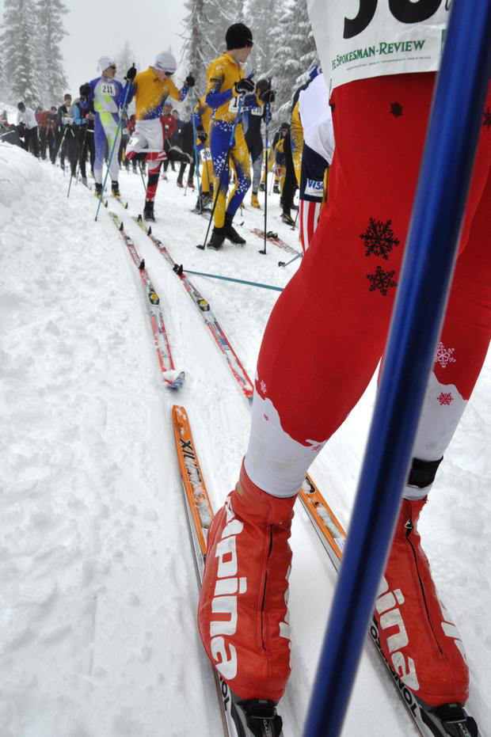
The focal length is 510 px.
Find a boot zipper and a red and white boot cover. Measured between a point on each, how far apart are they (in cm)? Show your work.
Boot zipper: at (422, 588), depth ≈ 61.6 cm
Red and white boot cover: at (248, 593), depth ≈ 58.4 cm
Offset across the image ≈ 21.1 cm
Depth offset = 61.6 - 58.4 = 3.2 cm
Straight-line distance = sqrt(offset across the image^2 + depth offset^2) = sqrt(21.1^2 + 3.2^2) = 21.3 cm
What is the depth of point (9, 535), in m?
0.62
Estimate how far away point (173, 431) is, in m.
0.89
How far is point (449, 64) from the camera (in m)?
0.29
